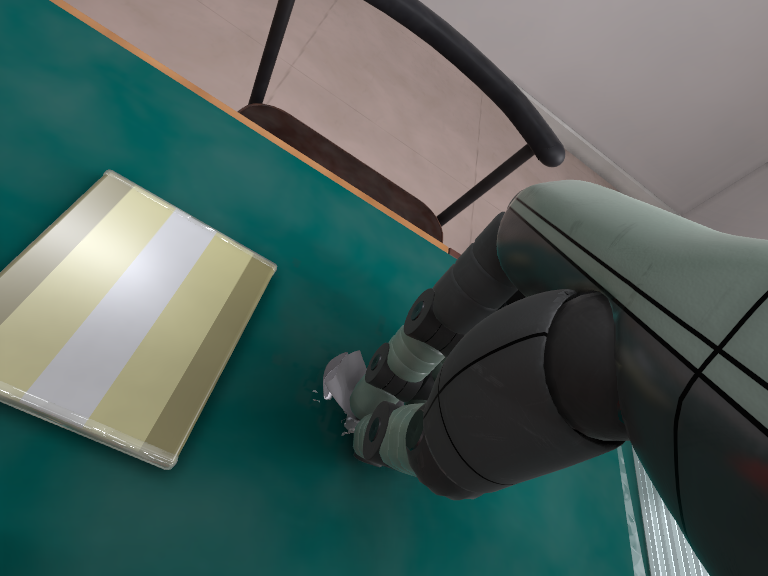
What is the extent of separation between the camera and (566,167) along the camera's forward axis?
8.190 feet

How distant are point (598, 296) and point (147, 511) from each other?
15.0cm

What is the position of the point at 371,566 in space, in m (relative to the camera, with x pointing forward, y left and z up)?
(0.184, 0.005, -0.106)

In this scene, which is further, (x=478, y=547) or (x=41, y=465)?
(x=478, y=547)

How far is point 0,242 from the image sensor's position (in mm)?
171

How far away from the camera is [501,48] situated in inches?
91.53

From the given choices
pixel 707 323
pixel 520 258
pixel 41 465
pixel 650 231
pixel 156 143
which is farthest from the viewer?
pixel 156 143

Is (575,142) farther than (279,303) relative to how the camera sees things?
Yes

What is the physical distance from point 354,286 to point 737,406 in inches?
7.90

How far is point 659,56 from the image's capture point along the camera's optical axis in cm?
221.7

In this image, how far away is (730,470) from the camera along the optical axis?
2.34 inches

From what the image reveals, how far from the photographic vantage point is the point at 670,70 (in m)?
2.250

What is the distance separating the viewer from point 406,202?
823 mm

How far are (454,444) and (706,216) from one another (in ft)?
10.158

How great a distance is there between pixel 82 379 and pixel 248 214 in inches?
4.29

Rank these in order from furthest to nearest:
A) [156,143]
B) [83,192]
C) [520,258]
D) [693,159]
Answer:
[693,159], [156,143], [83,192], [520,258]

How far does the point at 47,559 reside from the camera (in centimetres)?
13.6

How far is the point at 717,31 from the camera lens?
6.895ft

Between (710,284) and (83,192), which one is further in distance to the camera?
(83,192)

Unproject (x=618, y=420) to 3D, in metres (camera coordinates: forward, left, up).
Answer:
(0.084, -0.041, -0.023)

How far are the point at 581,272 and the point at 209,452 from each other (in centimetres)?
14.2

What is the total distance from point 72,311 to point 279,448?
89 millimetres

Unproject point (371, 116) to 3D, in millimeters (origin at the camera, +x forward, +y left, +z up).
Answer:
(1746, 45, 622)
